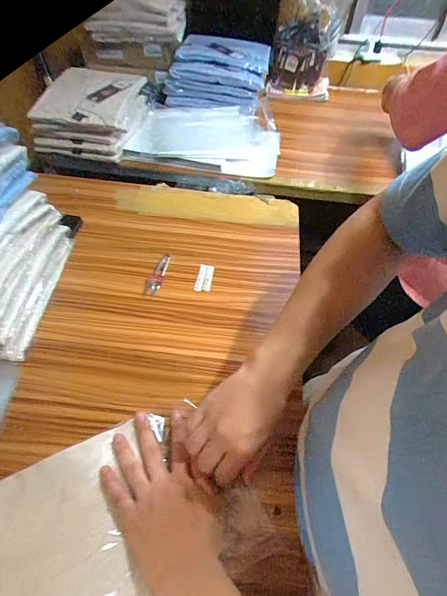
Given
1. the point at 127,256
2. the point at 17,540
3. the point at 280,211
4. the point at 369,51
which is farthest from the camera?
the point at 369,51

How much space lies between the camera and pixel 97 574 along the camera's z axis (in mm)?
343

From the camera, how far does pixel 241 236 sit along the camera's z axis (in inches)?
27.60

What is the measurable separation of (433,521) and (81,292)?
55.4 cm

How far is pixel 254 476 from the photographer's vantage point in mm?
423

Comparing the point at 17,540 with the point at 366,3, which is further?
the point at 366,3

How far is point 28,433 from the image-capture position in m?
0.448

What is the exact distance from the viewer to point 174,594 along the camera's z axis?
12.14 inches

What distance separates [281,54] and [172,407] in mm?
1097

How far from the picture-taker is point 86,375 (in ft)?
1.639

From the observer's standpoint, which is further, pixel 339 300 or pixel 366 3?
pixel 366 3

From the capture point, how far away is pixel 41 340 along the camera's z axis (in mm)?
528

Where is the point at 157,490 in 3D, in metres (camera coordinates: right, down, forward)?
(-0.076, 0.220, 0.387)

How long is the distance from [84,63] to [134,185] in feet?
1.896

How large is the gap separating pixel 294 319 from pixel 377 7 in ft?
4.216

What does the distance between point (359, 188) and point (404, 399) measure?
27.83 inches

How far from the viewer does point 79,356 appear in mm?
513

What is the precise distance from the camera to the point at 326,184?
33.35 inches

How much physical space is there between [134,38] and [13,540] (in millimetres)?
1111

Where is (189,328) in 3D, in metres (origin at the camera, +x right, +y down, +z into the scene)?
(-0.057, 0.051, 0.562)

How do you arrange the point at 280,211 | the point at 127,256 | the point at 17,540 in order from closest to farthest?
the point at 17,540, the point at 127,256, the point at 280,211

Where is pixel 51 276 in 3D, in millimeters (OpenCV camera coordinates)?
(-292, -37, 575)

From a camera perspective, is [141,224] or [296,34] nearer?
[141,224]
